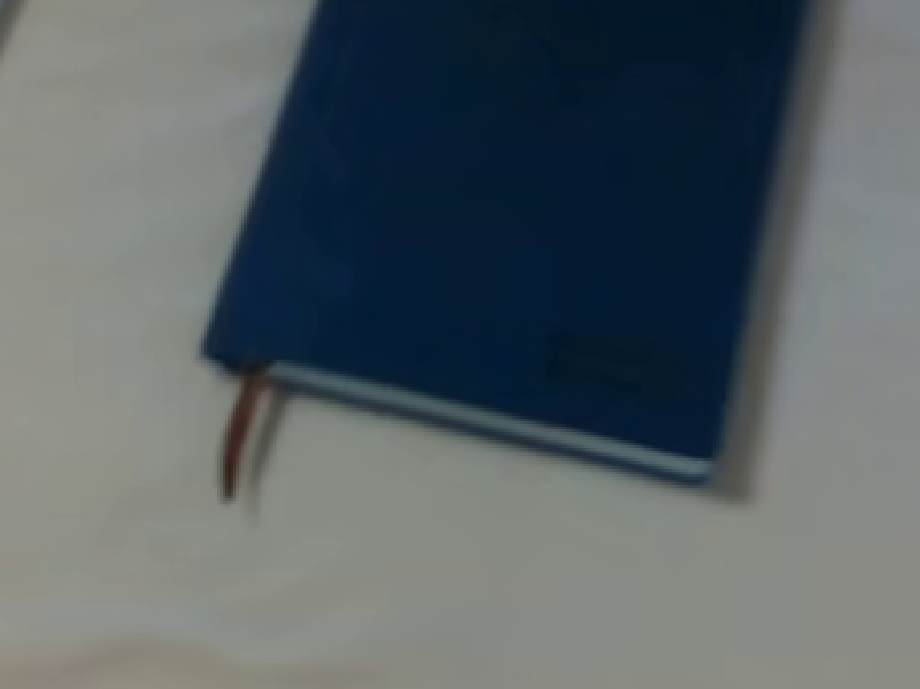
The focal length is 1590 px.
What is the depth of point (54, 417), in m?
0.487
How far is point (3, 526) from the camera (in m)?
0.475
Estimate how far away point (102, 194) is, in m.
0.516
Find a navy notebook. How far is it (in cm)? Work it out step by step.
Position in the image: (507, 218)
Opposite edges: (290, 98), (767, 191)
Span in the image = sqrt((767 - 290)^2 + (191 - 98)^2) = 486 px
Physical span: about 15.1 cm
Distance = focal length * physical span / span in the image = 1590 * 15.1 / 486 = 49.4 cm
